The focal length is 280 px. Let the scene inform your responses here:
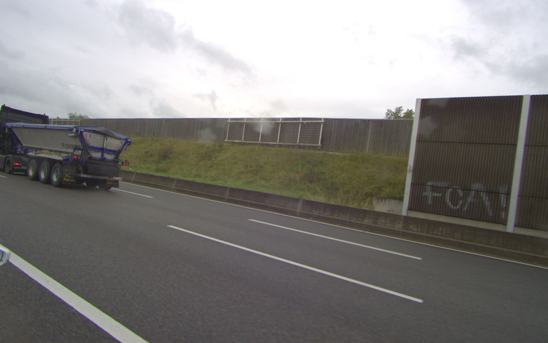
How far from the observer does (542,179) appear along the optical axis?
11.2 meters

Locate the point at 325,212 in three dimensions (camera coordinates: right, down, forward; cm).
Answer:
(253, 162, 1417)

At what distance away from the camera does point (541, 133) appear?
1128 centimetres

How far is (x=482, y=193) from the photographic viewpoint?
39.9 ft

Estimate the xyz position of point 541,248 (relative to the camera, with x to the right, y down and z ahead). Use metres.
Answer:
(9.41, 2.35, 9.95)

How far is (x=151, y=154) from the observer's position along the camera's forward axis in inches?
1141

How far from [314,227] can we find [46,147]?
14205 mm

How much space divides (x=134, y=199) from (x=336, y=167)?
1305 cm

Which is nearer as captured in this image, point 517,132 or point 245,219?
point 245,219

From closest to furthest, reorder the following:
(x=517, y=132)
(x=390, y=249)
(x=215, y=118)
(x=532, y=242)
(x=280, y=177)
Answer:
(x=390, y=249) < (x=532, y=242) < (x=517, y=132) < (x=280, y=177) < (x=215, y=118)

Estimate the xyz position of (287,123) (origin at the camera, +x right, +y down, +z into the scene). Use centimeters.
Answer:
(109, -490, 2571)

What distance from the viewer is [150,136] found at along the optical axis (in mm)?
36122

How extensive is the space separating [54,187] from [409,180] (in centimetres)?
1654

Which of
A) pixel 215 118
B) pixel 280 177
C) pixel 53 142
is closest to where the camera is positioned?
pixel 53 142

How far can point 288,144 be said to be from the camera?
83.6 ft

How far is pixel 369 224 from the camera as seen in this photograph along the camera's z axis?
12977mm

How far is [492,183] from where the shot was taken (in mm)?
11989

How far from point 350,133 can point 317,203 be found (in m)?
10.3

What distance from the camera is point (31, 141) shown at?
1542cm

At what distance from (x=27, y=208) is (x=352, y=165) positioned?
1668 cm

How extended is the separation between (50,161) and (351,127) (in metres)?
20.1

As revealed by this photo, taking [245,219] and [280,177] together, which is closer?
[245,219]

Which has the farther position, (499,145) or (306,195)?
(306,195)
